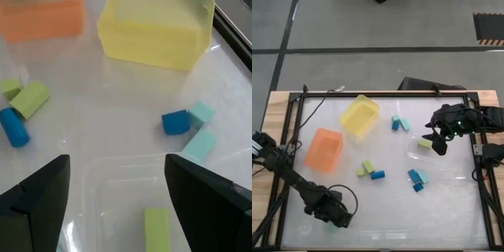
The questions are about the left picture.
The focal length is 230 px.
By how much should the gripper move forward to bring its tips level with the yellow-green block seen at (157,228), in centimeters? 12.8 cm
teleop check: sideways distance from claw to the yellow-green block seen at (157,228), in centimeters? 5.8 cm right
